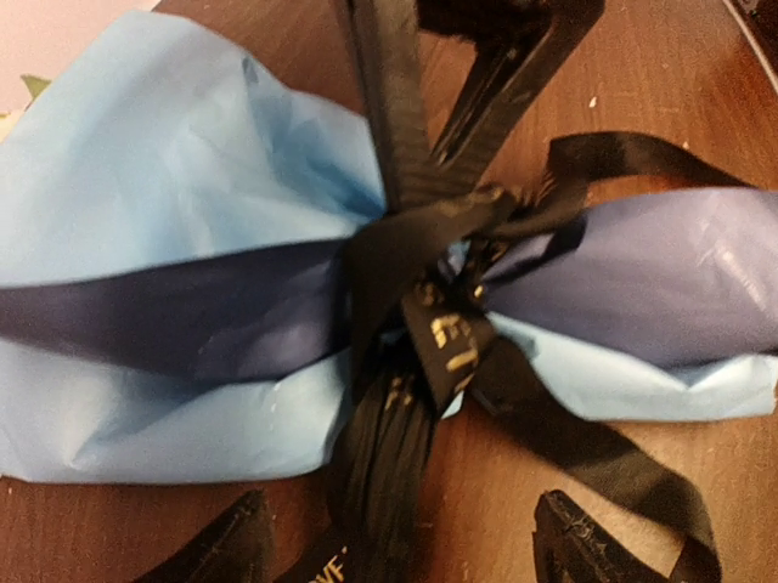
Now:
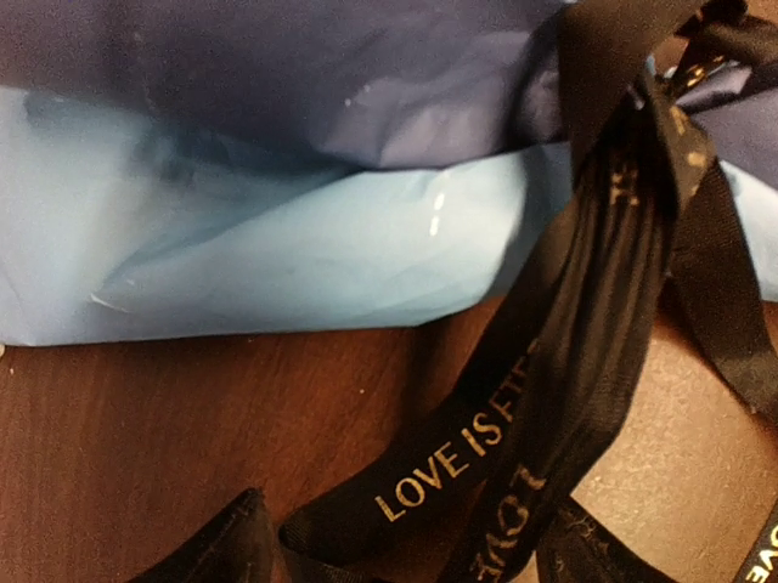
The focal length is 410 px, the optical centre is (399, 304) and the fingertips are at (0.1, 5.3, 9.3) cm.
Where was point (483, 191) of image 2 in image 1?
[308, 393]
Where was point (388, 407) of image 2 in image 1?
[294, 528]
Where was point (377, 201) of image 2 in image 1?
[236, 406]
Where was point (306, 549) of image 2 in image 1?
out of view
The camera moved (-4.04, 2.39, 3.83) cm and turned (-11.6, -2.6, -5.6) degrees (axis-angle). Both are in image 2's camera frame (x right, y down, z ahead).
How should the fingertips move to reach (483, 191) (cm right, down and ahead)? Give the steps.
Match in image 1: (308, 393)
Lens distortion: small
Without the rotation = (308, 393) rotated by (11.6, 2.6, 5.6) degrees = (325, 300)
Shift in x = 325 − 483 = -158 px
Pixels from centre = 325 − 399 = -74 px
Depth = (focal length × move right − pixels from centre × move ahead) / shift = (410 × (-4.04) − (-74) × 3.83) / (-158) = (-1656.4 − (-283.42)) / (-158) = -1372.98 / (-158) = 8.7 cm
Right of the camera = (x − centre x) × depth / focal length = (483 − 399) × 8.7 / 410 = 1.8 cm
Down from the camera = (y − centre y) × depth / focal length = (191 − 304) × 8.7 / 410 = -2.4 cm
From the fingertips = (right, down, depth) − fingertips = (1.8, -2.4, 8.7) − (0.1, 5.3, 9.3) = (1.7, -7.7, -0.6) cm
If I closed now, would that point be between the fingertips? no
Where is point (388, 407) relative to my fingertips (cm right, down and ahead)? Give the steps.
Match in image 1: (294, 528)
Lens distortion: too large to triangulate
Depth ≈ 12.8 cm
Right of the camera = (x − centre x) × depth / focal length = (388 − 399) × 12.8 / 410 = -0.3 cm
Down from the camera = (y − centre y) × depth / focal length = (407 − 304) × 12.8 / 410 = 3.2 cm
From the fingertips = (right, down, depth) − fingertips = (-0.3, 3.2, 12.8) − (0.1, 5.3, 9.3) = (-0.4, -2.1, 3.5) cm
If I closed now, would that point be between the fingertips? no
